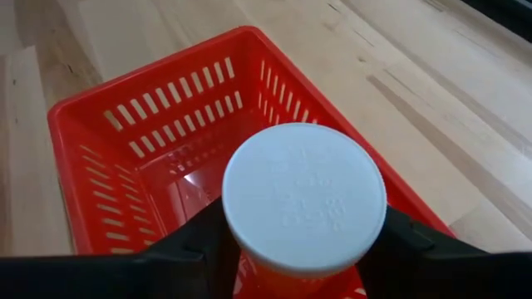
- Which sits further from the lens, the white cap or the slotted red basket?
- The slotted red basket.
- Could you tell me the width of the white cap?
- 1.7 inches.
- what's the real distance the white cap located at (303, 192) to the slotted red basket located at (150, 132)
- 4.7 inches.
